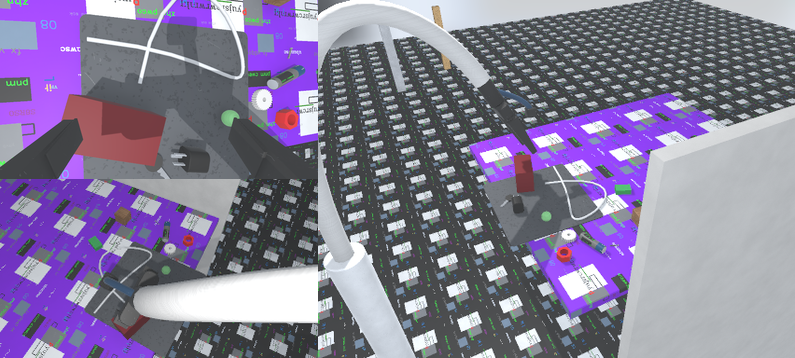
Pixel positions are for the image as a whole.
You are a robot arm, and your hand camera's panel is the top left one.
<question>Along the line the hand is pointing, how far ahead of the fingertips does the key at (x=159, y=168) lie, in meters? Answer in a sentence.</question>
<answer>Along the gripper's pointing direction, the key at (x=159, y=168) lies ahead of the fingertips by 0.082 meters.</answer>
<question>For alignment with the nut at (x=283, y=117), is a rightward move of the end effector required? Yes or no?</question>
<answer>yes</answer>
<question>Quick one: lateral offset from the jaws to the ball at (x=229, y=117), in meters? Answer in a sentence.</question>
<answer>Centering the tool tip on the ball at (x=229, y=117) calls for a sideways translation of 0.112 meters to the right.</answer>
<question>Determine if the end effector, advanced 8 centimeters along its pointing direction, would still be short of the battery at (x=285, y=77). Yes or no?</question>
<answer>yes</answer>
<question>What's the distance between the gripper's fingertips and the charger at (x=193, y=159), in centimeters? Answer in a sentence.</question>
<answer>The distance from the fingertips to the charger at (x=193, y=159) is 13.5 centimeters.</answer>
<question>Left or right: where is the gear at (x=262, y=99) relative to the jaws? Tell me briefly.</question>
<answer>The gear at (x=262, y=99) is positioned to the gripper's right.</answer>
